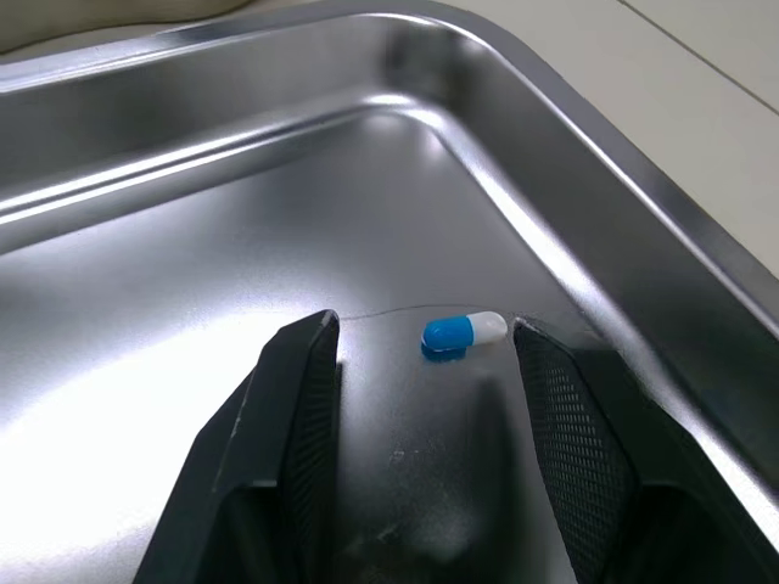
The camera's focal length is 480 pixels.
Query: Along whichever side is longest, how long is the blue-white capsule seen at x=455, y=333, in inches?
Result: 0.8 inches
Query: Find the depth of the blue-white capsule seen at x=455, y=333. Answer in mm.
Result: 109 millimetres
